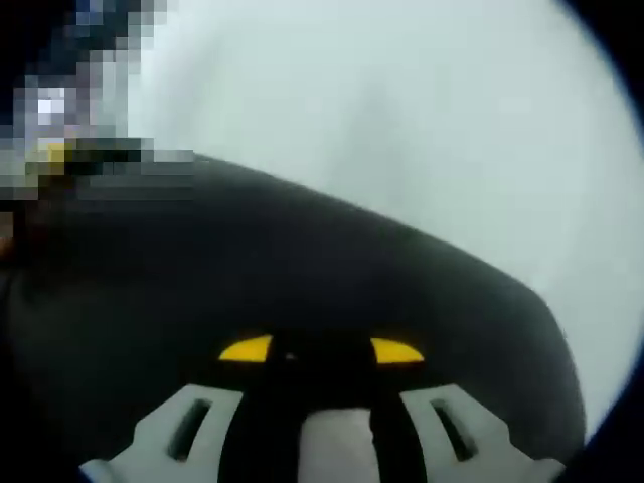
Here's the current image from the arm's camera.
I want to know how far pixel (328, 278) is from the camera. In centimetres, please. Roughly is fine.
Answer: From the lens, pixel (328, 278) is about 21 cm away.
Quick check: how far is pixel (476, 130) from pixel (364, 102)? In centimetres, please. Roughly is fine.
Answer: The straight-line distance between pixel (476, 130) and pixel (364, 102) is 25 cm.
How far from pixel (471, 211) is pixel (456, 109)? In centimetres, please. Roughly is fine.
Answer: distance from pixel (456, 109) to pixel (471, 211) is roughly 22 cm
Which is at a greater distance from the camera, pixel (364, 102) or pixel (476, 130)?
Answer: Comparing how far pixel (364, 102) and pixel (476, 130) are from the camera, the farther is pixel (364, 102).
Camera-to-pixel (471, 211) range? In centimetres, please. Roughly is fine.
Answer: In this image, the depth of pixel (471, 211) is roughly 36 cm.
what depth is pixel (393, 233) at
In centimetres, please. Roughly is fine.
Answer: The camera is separated from pixel (393, 233) by 37 cm.
